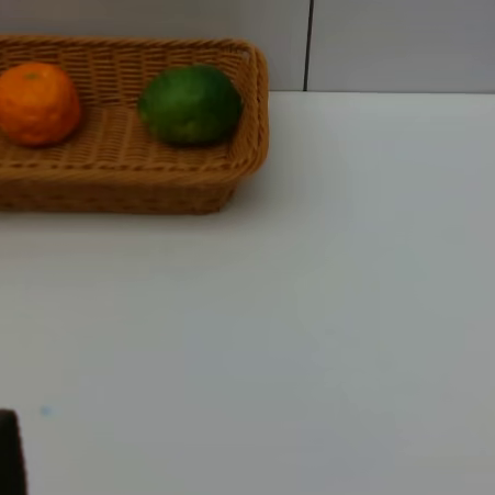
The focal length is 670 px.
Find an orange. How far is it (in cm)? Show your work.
Location: (36, 107)
Edges: (36, 63), (36, 145)
Size in the image = 145 - 63 = 82 px
True size ≈ 7.1 cm
Depth = focal length × true size / size in the image = 670 × 7.1 / 82 = 58.0 cm
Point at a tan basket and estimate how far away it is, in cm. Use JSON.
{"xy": [109, 169], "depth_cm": 48.4}
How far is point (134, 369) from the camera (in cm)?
44.3
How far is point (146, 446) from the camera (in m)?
0.41
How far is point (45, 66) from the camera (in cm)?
58.3
